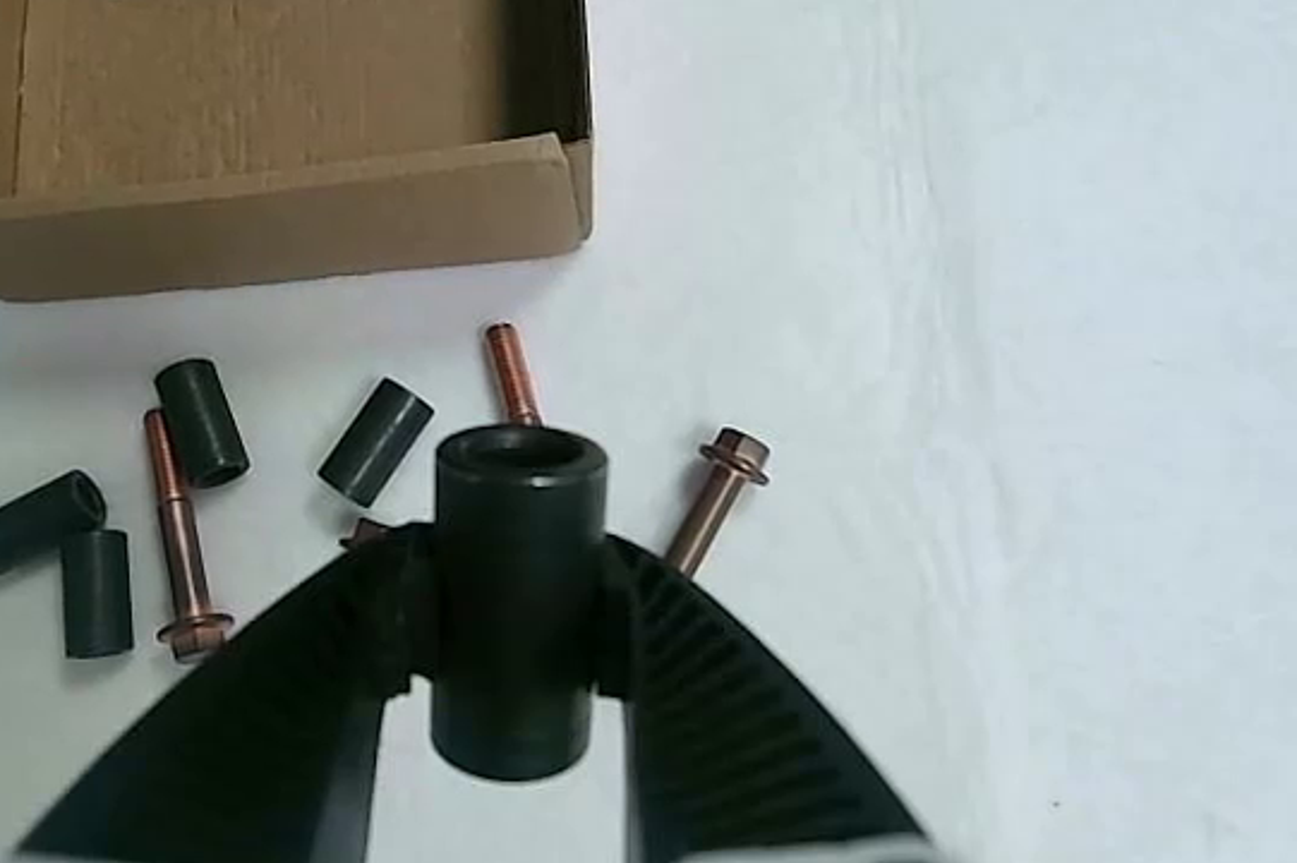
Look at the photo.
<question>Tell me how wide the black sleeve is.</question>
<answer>approx. 2.0 cm</answer>
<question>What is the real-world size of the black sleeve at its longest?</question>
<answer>approx. 4.4 cm</answer>
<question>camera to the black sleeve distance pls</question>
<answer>approx. 12.5 cm</answer>
